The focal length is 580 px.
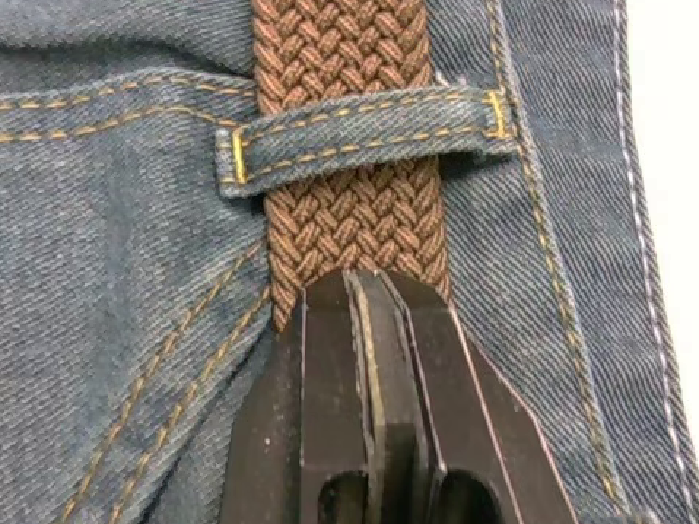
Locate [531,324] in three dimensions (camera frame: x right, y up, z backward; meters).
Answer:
(0.030, -0.010, -0.095)

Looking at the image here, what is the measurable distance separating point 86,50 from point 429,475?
0.299ft

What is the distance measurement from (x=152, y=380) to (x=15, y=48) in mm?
64

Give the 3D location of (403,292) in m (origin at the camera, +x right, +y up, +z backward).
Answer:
(0.008, -0.004, -0.081)

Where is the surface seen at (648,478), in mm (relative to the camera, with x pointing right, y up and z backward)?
(46, -33, -88)

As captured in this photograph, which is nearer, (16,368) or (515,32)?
(16,368)

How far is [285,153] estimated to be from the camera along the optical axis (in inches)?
3.66

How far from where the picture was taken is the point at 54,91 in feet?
0.322

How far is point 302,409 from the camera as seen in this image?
6.1 centimetres

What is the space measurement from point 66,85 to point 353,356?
74 mm

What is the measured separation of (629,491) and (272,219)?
70mm

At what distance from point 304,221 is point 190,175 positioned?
0.89 inches

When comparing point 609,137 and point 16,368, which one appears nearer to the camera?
point 16,368

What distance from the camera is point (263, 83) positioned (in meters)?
0.097

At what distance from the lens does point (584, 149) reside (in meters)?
0.108

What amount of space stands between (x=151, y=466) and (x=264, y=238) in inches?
1.55

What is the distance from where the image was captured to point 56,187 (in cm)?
9.7

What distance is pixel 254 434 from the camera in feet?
0.200

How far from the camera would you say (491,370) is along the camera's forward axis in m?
0.067

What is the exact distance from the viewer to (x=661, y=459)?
0.291 ft
